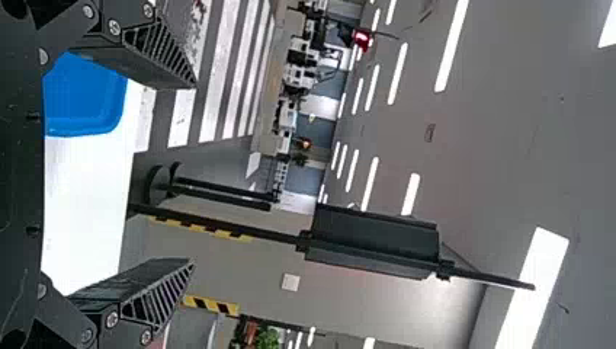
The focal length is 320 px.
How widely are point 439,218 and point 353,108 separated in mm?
7238

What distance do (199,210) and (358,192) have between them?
204.74 inches

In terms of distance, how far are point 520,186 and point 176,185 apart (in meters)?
2.60

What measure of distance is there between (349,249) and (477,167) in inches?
75.56

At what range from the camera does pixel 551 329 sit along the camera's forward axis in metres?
1.79

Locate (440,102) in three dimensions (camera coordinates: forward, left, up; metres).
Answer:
(3.938, -1.661, 0.884)

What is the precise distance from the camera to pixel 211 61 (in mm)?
2851

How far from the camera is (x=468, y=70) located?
339.4cm

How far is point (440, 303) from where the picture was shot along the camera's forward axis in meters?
2.33

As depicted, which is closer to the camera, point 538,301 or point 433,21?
point 538,301

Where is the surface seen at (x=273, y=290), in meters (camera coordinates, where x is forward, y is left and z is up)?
(2.303, 0.255, -0.861)

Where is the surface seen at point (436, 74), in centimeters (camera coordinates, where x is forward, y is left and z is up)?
(425.8, -173.8, 133.3)

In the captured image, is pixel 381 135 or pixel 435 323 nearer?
pixel 435 323

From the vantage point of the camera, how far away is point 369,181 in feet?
21.26

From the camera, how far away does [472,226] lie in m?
2.75

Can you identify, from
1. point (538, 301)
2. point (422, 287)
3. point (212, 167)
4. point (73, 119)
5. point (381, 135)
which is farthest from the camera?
point (381, 135)

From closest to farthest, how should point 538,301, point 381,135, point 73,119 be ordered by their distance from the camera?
point 73,119, point 538,301, point 381,135

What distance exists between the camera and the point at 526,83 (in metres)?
2.45

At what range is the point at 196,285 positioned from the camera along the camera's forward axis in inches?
90.33

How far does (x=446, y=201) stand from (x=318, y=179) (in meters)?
7.20

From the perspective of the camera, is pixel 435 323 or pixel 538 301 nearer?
pixel 538 301

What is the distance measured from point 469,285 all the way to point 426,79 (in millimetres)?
3195

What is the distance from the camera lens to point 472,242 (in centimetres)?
270.6
